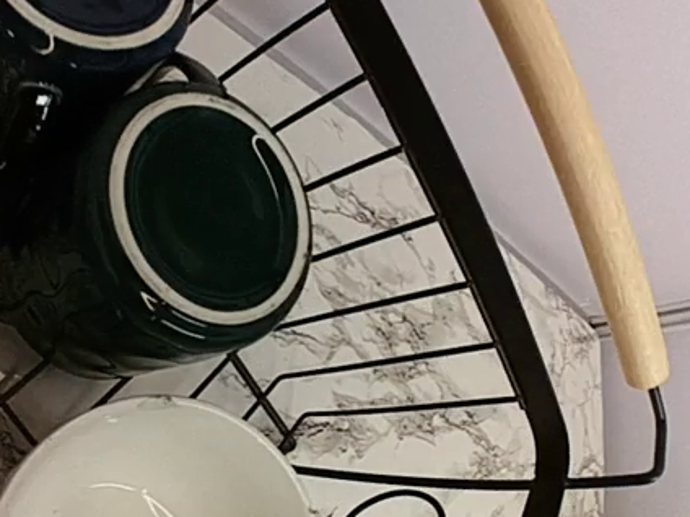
Point <83, 280> — depth?
A) 0.525 metres
B) 0.137 metres
C) 0.268 metres
D) 1.028 metres
Answer: B
Would point <326, 20> be more than 0.25 metres from the camera in this shot?
A) Yes
B) No
Answer: A
Which sits closer to the camera, point <529, 148> or point <17, 121>, in this frame?
A) point <529, 148>
B) point <17, 121>
Answer: B
What's the distance from my viewpoint to point <339, 495>?
A) 0.573 metres
B) 0.168 metres
C) 0.310 metres
Answer: C
Please tell me whether point <614, 207> or point <641, 204> is farther from the camera.
A) point <614, 207>
B) point <641, 204>
Answer: B
How far is point <614, 207> to point <17, 121>?
A) 0.040 metres
B) 0.177 metres
C) 0.084 metres
Answer: B
